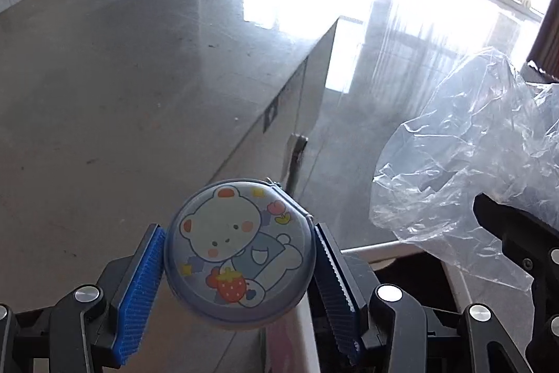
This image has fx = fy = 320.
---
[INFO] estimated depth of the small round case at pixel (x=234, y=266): 0.099 m
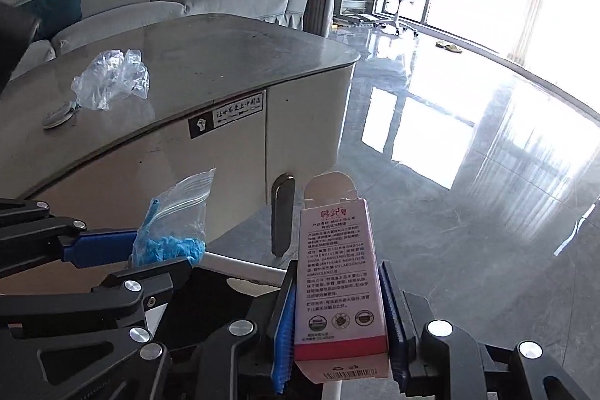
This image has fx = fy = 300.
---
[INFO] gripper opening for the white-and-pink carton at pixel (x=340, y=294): 0.028 m
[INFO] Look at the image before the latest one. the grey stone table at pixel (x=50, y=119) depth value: 0.273 m
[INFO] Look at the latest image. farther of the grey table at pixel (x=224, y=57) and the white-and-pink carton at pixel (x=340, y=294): the grey table
